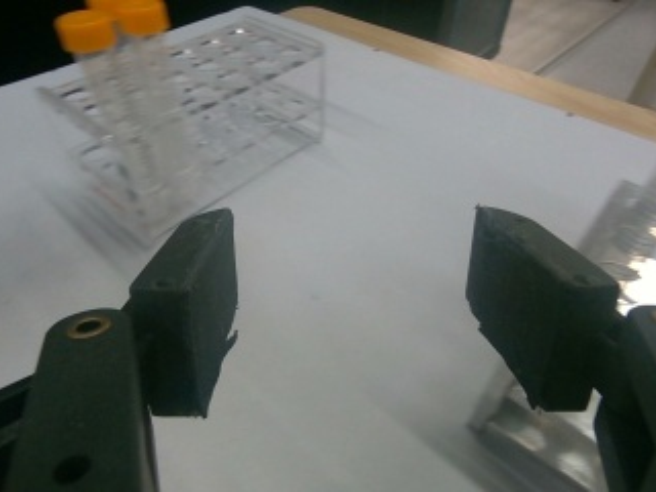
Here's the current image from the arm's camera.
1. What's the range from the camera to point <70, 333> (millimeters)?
~67 mm
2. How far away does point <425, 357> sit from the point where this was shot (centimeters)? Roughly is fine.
~21 cm
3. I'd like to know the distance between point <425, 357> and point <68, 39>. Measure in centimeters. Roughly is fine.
~21 cm
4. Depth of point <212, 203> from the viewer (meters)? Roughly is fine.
~0.28 m
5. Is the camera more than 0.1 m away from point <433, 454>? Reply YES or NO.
YES
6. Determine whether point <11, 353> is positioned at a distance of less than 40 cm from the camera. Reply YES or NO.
YES
